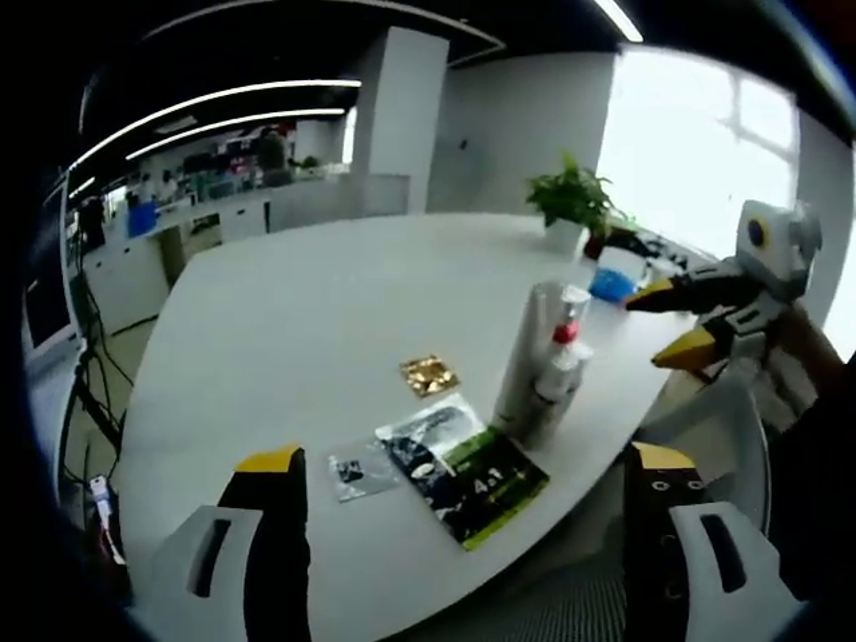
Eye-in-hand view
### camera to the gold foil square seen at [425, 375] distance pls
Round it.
Relative to the camera, the gold foil square seen at [425, 375] sits at a depth of 38 centimeters.

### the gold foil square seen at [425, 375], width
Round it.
The true width of the gold foil square seen at [425, 375] is 6 centimeters.

